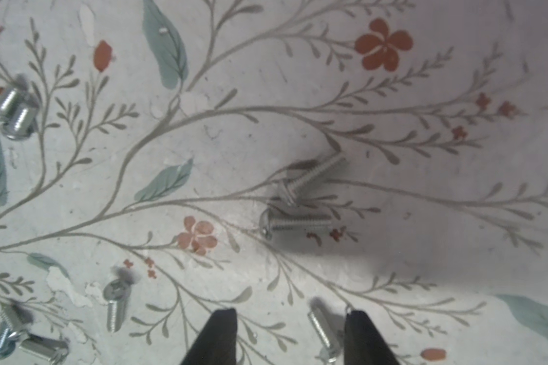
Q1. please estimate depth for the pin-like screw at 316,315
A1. I'd estimate 4.7 inches.

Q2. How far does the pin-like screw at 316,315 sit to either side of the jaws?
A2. Something like 0.4 inches right.

